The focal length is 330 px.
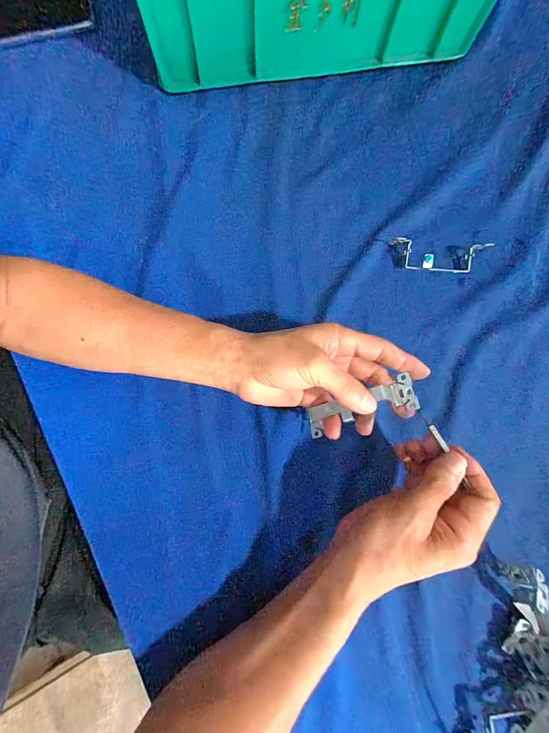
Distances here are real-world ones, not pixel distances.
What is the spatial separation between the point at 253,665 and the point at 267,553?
0.082 metres

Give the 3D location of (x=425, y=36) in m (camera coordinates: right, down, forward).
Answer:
(0.181, -0.393, 0.400)

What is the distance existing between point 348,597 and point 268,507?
0.379 feet

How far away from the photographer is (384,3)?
36.2cm

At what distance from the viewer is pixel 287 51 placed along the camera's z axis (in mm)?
404

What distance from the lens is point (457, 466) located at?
10.01 inches

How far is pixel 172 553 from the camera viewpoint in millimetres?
332

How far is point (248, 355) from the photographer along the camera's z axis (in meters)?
0.265

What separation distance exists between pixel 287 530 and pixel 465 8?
599 mm

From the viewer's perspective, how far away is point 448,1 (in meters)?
0.368

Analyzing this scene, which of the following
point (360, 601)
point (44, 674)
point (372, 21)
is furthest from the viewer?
point (44, 674)

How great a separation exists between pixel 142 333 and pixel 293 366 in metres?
0.132

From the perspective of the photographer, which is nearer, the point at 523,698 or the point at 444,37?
the point at 523,698

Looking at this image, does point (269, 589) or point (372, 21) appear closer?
point (269, 589)

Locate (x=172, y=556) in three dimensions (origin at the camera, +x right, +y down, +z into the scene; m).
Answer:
(-0.101, 0.187, 0.331)

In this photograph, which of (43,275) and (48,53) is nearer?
(43,275)

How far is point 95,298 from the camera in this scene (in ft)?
0.959

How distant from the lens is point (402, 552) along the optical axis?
23.9 cm

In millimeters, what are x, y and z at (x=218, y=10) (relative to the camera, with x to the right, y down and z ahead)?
(-59, -374, 352)

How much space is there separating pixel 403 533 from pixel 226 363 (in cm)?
18.3

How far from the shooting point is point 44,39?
1.346ft

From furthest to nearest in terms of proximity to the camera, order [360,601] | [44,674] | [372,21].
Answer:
[44,674]
[372,21]
[360,601]

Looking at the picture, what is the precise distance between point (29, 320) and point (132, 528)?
22.0 centimetres
